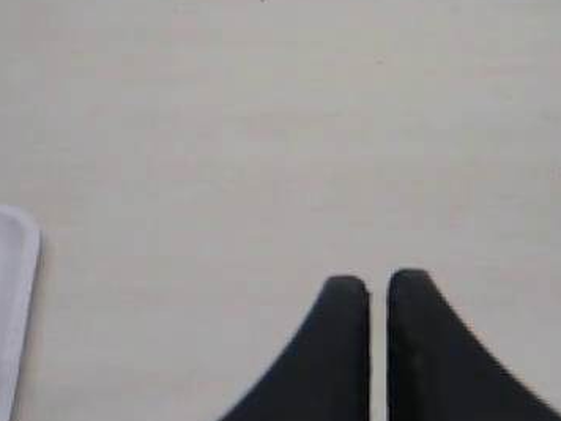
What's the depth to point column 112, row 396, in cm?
32.7 centimeters

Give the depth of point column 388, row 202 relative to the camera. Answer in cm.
42.1 centimeters

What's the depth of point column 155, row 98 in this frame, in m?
0.499 meters

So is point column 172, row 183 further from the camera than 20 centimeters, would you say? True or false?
true

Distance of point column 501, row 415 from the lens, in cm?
7.5 centimeters

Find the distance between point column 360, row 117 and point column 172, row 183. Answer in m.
0.129 meters

